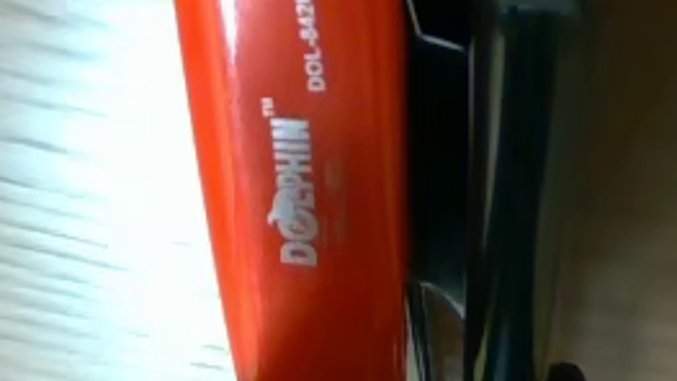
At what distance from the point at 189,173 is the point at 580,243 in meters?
0.051

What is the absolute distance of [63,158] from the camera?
4.45 inches

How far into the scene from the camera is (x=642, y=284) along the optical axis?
0.343 ft

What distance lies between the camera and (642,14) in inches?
3.41

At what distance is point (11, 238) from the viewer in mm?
122

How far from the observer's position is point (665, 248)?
3.98 inches

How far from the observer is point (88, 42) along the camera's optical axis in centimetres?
10.3

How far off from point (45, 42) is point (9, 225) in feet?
0.099

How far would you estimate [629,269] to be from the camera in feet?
0.340

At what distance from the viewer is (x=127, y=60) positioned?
103 mm

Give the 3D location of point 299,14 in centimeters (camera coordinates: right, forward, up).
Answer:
(-0.2, 5.4, 1.1)

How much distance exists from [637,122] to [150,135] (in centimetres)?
6.0

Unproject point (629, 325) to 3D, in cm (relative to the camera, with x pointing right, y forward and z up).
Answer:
(3.8, 10.8, -1.8)

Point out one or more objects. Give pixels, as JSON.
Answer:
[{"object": "red-and-black metal stapler", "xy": [302, 202]}]

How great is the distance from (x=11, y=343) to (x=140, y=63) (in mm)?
56
